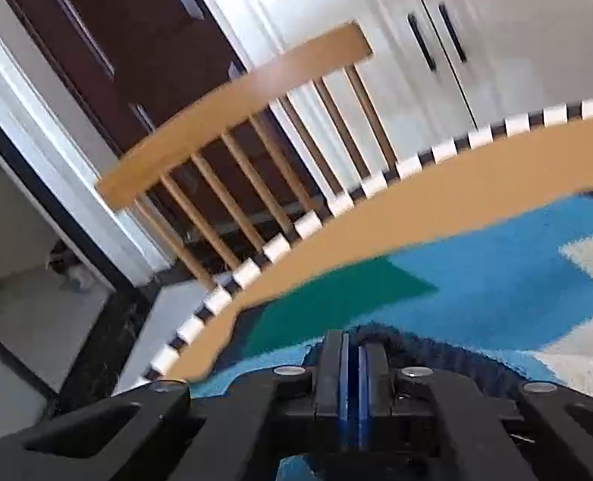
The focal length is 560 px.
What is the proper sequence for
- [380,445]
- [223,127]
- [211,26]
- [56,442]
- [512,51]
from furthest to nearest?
[211,26] > [512,51] > [223,127] > [380,445] > [56,442]

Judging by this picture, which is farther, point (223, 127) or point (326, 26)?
point (326, 26)

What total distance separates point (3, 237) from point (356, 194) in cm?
274.3

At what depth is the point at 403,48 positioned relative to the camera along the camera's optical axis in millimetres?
1144

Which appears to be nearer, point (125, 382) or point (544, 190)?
point (544, 190)

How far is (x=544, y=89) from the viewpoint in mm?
1109

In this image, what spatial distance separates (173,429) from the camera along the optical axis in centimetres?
8.4

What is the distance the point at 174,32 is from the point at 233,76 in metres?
0.255

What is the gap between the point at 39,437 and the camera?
7.3 cm

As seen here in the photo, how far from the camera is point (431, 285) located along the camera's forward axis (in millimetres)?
433

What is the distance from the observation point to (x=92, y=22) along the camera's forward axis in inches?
72.84

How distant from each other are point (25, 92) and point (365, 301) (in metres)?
1.868

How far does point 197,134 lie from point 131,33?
124.6cm

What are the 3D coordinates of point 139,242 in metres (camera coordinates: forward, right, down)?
(2.249, -0.639, 0.012)

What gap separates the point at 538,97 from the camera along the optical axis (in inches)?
44.41

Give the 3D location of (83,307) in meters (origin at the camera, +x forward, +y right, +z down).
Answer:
(2.392, -0.955, 0.303)

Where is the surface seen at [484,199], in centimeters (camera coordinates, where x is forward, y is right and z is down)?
(50.8, 17.5, -3.8)

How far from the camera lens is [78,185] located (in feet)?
6.794

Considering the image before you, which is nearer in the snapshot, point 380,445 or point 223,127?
point 380,445

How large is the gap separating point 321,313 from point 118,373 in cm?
172.9

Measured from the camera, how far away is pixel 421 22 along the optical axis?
43.06 inches

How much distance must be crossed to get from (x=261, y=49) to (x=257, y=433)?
1250mm

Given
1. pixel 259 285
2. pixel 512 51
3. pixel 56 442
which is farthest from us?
pixel 512 51
